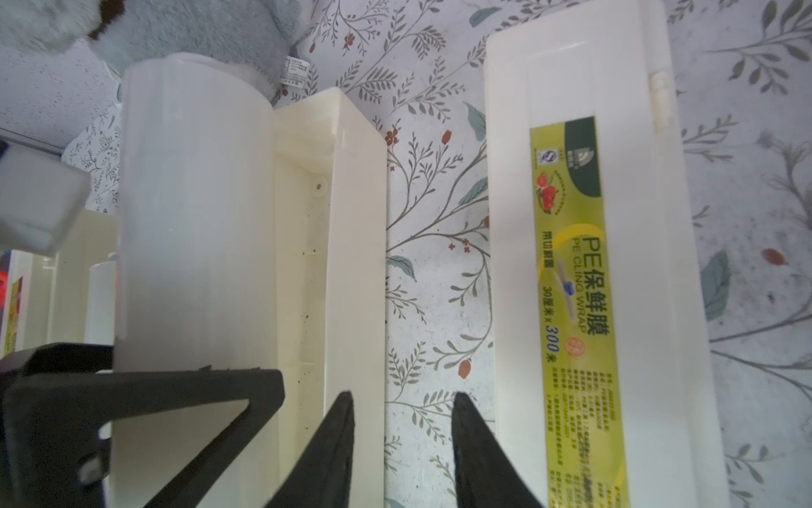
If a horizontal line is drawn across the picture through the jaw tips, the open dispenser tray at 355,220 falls above it.
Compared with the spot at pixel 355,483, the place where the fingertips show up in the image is higher.
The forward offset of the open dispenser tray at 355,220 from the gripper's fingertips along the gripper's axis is 0.113 metres.
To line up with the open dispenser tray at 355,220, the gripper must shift left.
